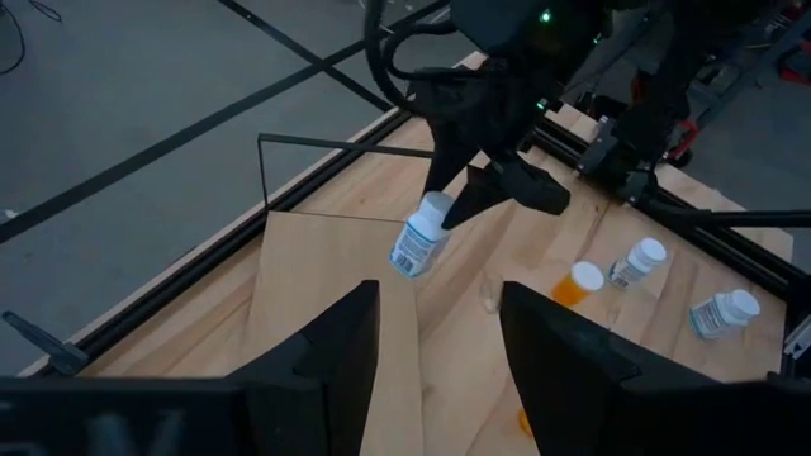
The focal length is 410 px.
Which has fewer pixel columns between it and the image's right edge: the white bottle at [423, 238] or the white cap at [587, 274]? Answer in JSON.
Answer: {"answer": "the white cap"}
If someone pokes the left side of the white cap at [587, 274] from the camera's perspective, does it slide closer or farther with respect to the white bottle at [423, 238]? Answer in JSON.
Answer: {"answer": "farther"}
